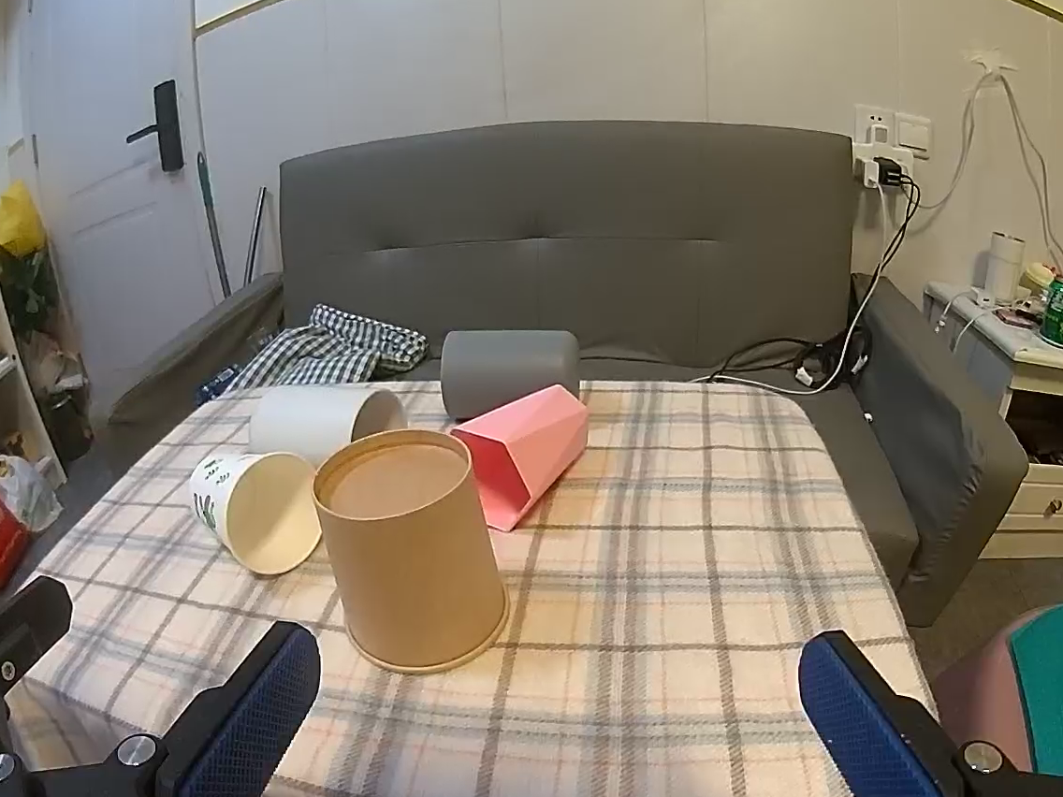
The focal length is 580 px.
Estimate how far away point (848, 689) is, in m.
0.083
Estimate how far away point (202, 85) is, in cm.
98.7
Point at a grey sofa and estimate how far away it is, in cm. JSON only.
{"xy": [563, 238], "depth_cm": 98.5}
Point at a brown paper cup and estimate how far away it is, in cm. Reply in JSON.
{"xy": [411, 551], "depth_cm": 22.4}
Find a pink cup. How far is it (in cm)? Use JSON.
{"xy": [531, 453], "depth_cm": 32.8}
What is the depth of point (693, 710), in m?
0.231
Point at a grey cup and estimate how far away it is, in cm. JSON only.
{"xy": [509, 373], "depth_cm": 42.3}
